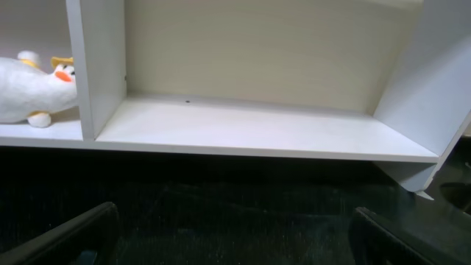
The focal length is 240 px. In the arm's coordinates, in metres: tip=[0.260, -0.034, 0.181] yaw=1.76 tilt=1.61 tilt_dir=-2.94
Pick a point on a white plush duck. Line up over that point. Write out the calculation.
White plush duck: pixel (33, 84)
Spot straight below the gripper: below the picture
Offset right in the picture: about -0.250 m
Offset up in the picture: about 0.210 m
Picture right, in the arm's axes = (cos(yaw), sin(yaw)) = (cos(1.76), sin(1.76)) = (-0.188, 0.982)
Picture up, in the arm's axes = (-sin(yaw), cos(yaw)) = (-0.982, -0.188)
Move = offset right * picture right + offset up * picture up = -0.250 * (-0.188, 0.982) + 0.210 * (-0.982, -0.188) = (-0.159, -0.285) m
New position = tip + move = (0.260, -0.034) + (-0.159, -0.285) = (0.101, -0.319) m
Length of the move = sqrt((-0.159)^2 + (-0.285)^2) = 0.326 m
Lined up already (within 0.02 m)? 0.326 >= 0.02, so no
